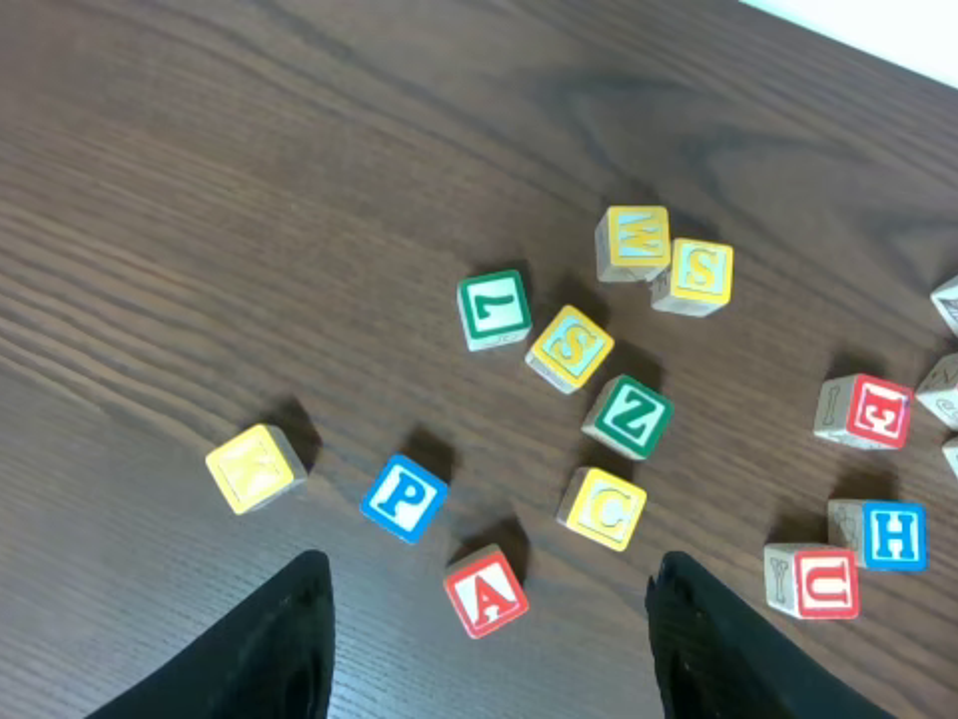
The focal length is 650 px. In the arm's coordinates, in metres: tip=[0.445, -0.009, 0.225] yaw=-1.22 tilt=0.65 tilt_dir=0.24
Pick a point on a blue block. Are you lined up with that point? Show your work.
Blue block: at (406, 498)
Spot straight below the gripper: (445, 513)
Gap right in the picture ≈ -0.018 m
Gap up in the picture ≈ 0.008 m
Picture right, in the arm's axes = (cos(yaw), sin(yaw)) = (cos(-1.22), sin(-1.22)) = (0.344, -0.939)
Picture up, in the arm's axes = (-sin(yaw), cos(yaw)) = (0.939, 0.344)
Move = gap right · picture right + gap up · picture up = -0.018 · (0.344, -0.939) + 0.008 · (0.939, 0.344) = (0.001, 0.020) m
New position = tip + move = (0.445, -0.009) + (0.001, 0.020) = (0.446, 0.011) m
Distance to move = √(0.001² + 0.020²) = 0.02002 m
Lined up (within 0.02 m)? 0.02002 ≥ 0.02, so no
